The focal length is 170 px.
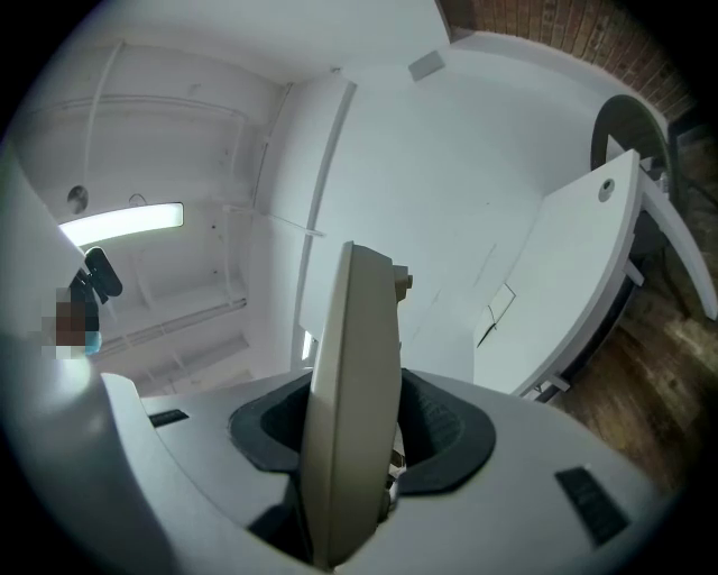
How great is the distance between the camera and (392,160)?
0.897 m

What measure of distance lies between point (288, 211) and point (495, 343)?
174.3 cm

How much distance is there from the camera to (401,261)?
1.033m

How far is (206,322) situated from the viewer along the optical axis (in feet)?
7.046

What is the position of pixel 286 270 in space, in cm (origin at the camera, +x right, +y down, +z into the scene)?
(-75.6, -16.5, 165.1)

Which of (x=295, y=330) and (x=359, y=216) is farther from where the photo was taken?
(x=295, y=330)

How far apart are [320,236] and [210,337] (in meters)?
2.875

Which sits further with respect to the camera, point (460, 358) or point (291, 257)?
point (291, 257)

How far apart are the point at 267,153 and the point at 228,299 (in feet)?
6.771

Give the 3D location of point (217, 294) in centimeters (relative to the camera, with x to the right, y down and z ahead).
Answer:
(-213.7, 12.9, 208.3)

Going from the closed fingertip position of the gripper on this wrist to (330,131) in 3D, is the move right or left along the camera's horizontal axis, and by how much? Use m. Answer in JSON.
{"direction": "left", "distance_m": 0.217}

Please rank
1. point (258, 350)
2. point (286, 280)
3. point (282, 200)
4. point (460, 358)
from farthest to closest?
point (258, 350), point (286, 280), point (282, 200), point (460, 358)

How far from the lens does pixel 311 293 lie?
5.236 feet

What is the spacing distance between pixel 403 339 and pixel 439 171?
1.084 metres

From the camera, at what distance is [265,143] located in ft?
4.501

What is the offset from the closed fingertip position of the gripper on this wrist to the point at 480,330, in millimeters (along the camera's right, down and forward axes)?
(607, 169, 620)

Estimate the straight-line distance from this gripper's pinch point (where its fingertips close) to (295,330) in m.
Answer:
1.965

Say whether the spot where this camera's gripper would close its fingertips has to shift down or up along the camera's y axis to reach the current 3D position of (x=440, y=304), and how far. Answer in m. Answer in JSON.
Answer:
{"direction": "down", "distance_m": 0.059}

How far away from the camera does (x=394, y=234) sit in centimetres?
101.6

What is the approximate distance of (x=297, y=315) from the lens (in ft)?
5.843

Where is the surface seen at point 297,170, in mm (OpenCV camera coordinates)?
(-545, -1012, 1259)

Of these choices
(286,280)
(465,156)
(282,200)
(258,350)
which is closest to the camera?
(465,156)

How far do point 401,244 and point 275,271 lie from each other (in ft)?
4.703

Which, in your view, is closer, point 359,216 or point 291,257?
point 359,216

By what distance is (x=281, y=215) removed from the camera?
150.2cm

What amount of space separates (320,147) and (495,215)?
128.8 cm

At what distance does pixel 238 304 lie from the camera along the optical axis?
241.4cm
